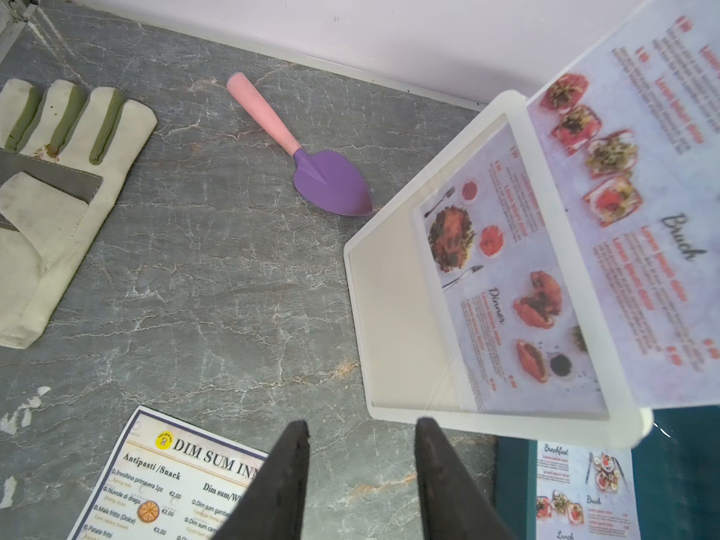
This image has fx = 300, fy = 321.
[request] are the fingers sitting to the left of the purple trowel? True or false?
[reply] false
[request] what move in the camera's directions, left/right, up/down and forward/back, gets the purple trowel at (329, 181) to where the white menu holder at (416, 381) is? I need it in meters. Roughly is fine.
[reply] right: 0.08 m, down: 0.18 m and back: 0.13 m
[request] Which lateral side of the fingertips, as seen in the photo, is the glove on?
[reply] left
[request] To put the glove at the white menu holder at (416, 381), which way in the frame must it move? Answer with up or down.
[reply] down
